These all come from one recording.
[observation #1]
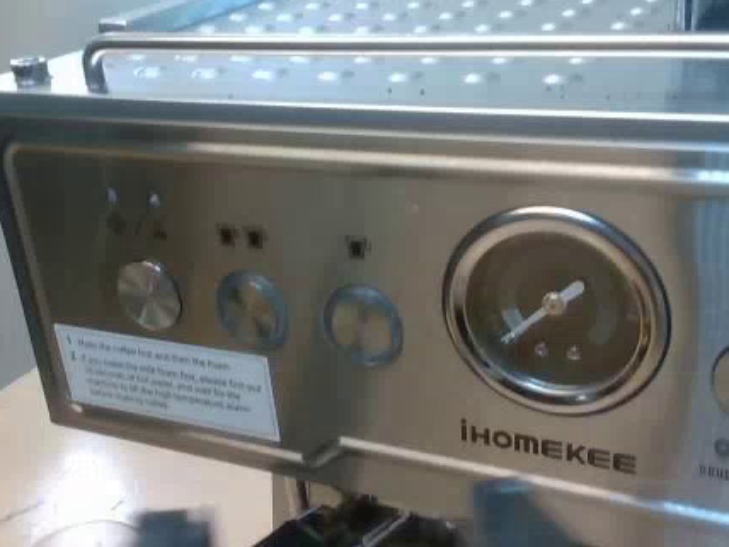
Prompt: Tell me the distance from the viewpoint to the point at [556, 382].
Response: 0.224 metres

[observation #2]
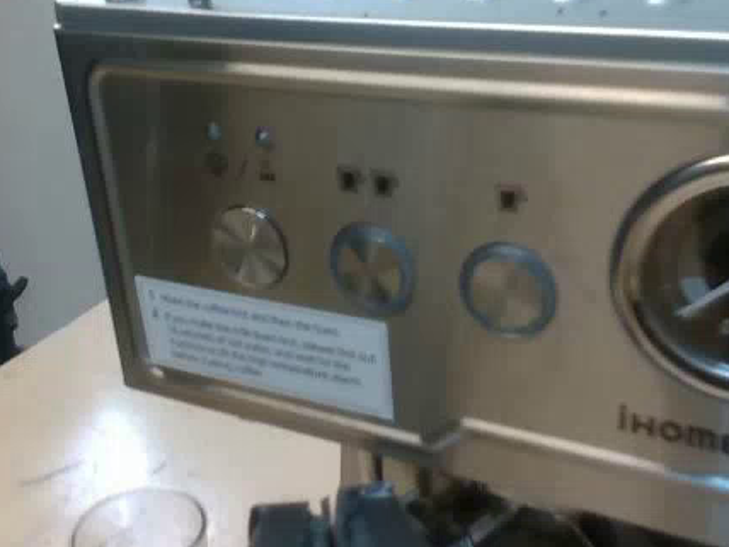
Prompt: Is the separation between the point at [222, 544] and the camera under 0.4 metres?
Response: no

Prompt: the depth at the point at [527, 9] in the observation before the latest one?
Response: 0.304 metres

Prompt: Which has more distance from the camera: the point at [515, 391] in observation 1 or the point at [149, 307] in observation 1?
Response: the point at [149, 307] in observation 1

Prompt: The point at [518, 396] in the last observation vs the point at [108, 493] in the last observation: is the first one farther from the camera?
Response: no

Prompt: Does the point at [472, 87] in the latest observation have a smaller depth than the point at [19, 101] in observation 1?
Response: yes

